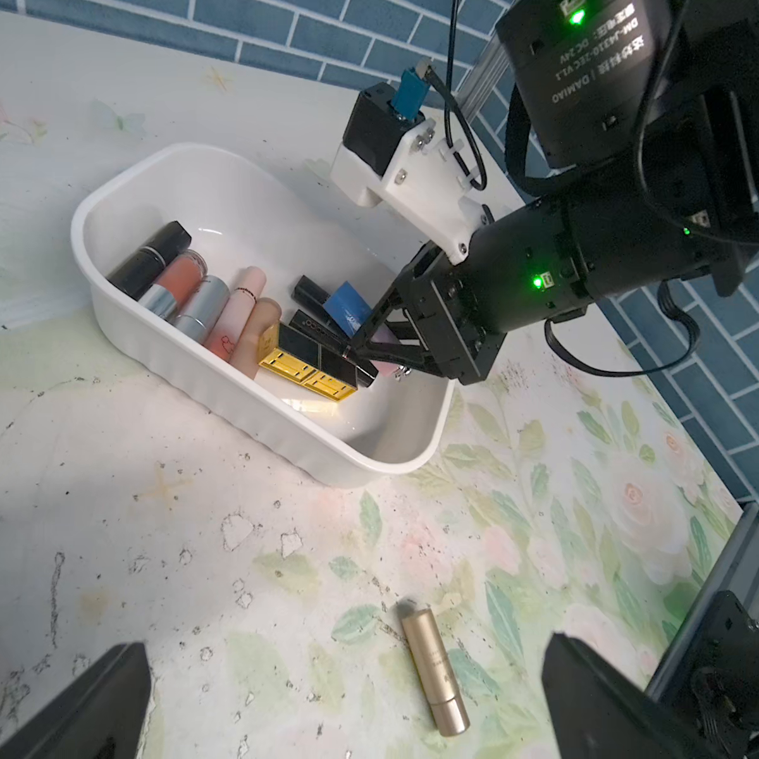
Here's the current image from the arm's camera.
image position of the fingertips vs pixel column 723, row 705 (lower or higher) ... higher
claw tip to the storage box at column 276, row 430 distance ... 17cm
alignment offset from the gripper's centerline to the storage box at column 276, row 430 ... 4cm to the left and 4cm down
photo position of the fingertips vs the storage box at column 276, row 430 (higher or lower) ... lower
